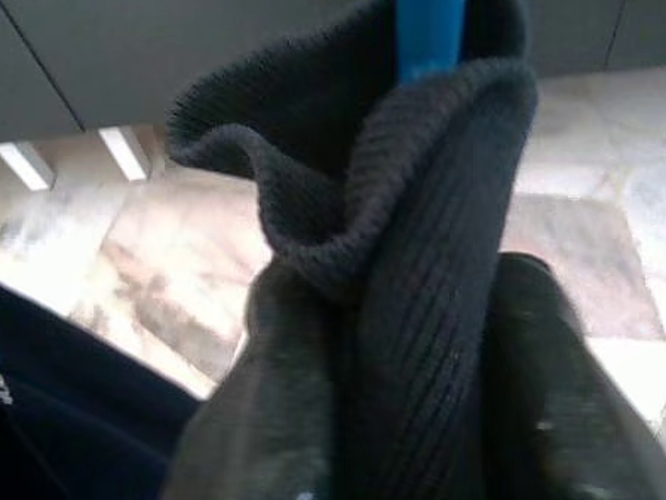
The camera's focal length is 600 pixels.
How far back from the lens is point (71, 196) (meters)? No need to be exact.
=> 1.10
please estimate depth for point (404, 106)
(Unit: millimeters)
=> 69
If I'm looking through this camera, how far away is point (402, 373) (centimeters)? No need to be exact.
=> 6
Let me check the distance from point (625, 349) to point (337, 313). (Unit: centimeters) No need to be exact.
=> 84
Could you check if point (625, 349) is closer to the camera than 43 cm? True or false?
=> False.
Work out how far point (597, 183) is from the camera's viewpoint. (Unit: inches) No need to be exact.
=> 38
